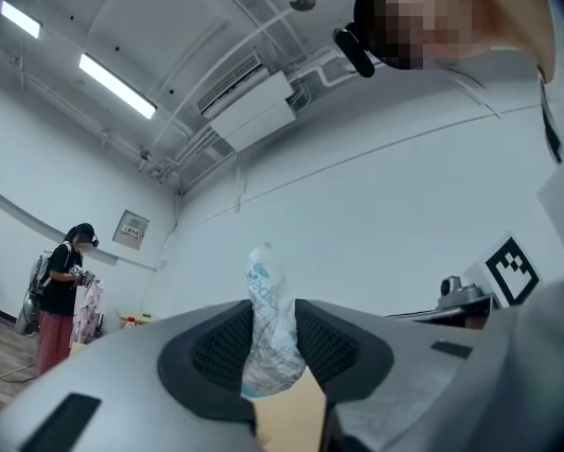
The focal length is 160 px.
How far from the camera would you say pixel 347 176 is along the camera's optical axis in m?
1.143

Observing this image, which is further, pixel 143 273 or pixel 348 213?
pixel 143 273

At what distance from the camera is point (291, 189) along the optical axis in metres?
1.400

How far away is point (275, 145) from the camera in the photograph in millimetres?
1876

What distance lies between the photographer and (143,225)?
2.180 meters

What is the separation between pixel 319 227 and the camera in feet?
3.611

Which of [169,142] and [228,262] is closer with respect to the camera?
[228,262]

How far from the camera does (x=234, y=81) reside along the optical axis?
1185 millimetres

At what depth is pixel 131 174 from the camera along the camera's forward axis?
2076mm

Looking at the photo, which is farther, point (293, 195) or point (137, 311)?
point (137, 311)

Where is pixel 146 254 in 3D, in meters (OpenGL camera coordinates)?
(-2.220, -0.478, -2.145)

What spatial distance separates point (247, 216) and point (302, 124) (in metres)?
1.310

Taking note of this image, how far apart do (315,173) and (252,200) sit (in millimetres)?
690

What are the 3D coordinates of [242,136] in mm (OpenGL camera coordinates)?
(-459, 1056, -1707)

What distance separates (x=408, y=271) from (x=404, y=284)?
0.245 feet

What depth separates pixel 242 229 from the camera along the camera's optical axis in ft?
5.011

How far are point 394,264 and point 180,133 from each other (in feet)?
9.110
